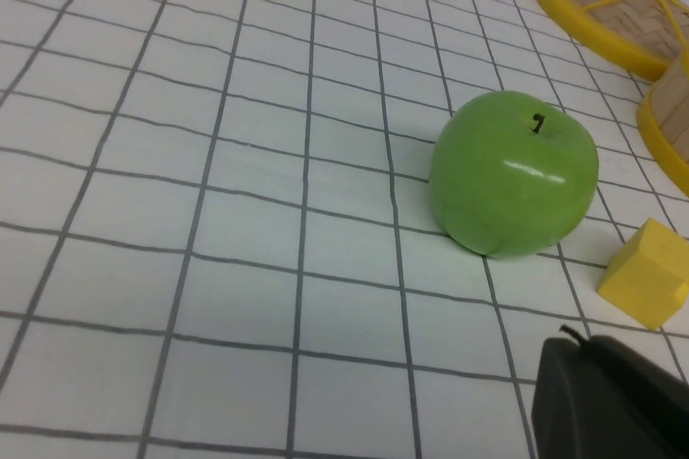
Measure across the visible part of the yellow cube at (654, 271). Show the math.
Real size: about 4.7 cm
Edges: (626, 313), (679, 236)
Size in the image = sqrt((679 - 626)^2 + (313 - 236)^2) = 93 px
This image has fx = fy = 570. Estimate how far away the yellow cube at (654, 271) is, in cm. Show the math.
Distance = focal length * real size / size in the image = 570 * 4.7 / 93 = 28.8 cm
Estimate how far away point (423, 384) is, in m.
0.231
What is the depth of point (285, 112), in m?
0.325
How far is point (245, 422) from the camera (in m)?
0.199
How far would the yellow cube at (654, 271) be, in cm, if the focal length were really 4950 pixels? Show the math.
Distance = focal length * real size / size in the image = 4950 * 4.7 / 93 = 250.2 cm
